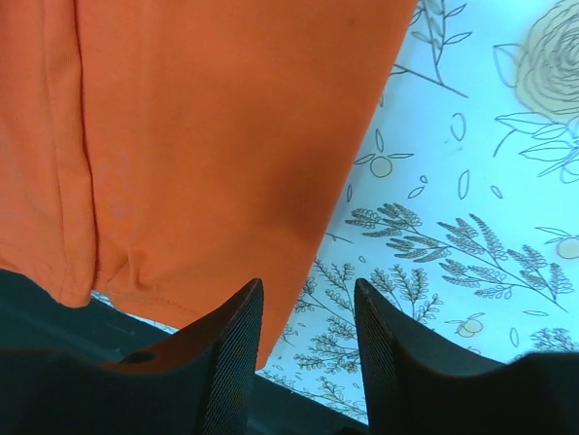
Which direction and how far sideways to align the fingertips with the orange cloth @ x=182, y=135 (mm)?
Left 56 mm.
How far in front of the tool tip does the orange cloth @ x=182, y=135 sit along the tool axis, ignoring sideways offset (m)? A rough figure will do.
About 0.06 m.
